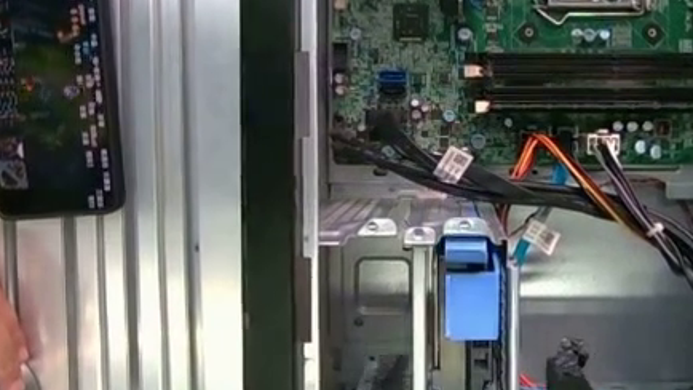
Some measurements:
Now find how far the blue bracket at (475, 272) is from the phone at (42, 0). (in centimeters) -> Approximately 32.6 centimeters
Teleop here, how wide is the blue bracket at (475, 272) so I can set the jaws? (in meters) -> Approximately 0.022 meters
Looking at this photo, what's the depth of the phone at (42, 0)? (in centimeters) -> Approximately 38.8 centimeters
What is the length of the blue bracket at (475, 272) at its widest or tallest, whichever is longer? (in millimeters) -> Approximately 40 millimeters
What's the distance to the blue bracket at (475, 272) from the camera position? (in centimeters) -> Approximately 24.6 centimeters
